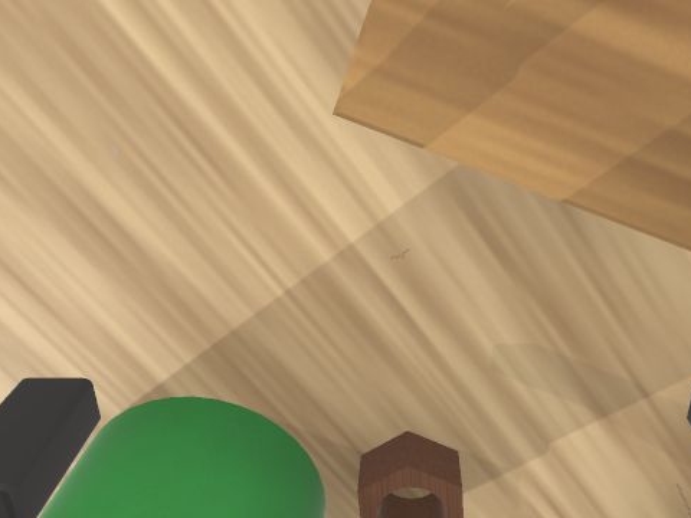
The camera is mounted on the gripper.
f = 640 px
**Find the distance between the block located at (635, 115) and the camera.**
8.0 cm

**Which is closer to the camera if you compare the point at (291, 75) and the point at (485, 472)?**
the point at (291, 75)

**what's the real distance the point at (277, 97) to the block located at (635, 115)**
7.5 cm

